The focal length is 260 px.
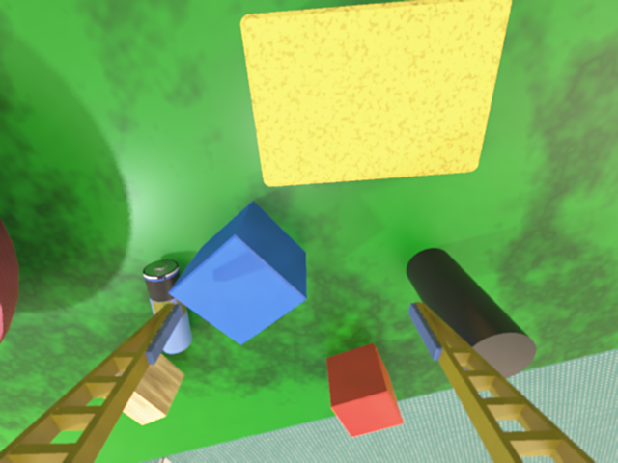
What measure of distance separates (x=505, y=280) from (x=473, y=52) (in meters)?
0.166

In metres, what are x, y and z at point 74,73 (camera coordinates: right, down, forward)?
(-0.121, -0.082, 0.136)

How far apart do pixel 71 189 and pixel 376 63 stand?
0.187m

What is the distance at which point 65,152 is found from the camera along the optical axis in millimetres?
153

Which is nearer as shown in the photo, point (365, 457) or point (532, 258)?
point (532, 258)

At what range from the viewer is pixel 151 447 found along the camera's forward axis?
0.289m

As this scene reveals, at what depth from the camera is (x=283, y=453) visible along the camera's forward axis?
1807 mm

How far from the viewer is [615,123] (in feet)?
0.498

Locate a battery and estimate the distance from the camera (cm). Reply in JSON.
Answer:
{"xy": [157, 290], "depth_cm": 17.2}

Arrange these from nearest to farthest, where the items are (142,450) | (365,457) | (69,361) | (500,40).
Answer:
(500,40)
(69,361)
(142,450)
(365,457)

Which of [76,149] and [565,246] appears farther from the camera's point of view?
[565,246]

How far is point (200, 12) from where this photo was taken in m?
0.126

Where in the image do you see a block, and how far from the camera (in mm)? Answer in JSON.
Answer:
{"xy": [154, 392], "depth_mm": 207}

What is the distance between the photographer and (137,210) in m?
0.169

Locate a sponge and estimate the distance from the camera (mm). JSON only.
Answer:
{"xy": [373, 88], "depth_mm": 109}

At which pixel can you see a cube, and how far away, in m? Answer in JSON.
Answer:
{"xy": [244, 276], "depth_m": 0.132}

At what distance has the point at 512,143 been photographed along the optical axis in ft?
0.510

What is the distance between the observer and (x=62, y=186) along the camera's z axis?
0.531 feet

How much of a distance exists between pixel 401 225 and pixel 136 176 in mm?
170

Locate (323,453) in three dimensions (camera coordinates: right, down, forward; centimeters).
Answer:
(10.3, 153.6, 181.6)

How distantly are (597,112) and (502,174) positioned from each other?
5.5cm

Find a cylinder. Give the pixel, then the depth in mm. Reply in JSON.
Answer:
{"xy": [469, 312], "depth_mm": 131}
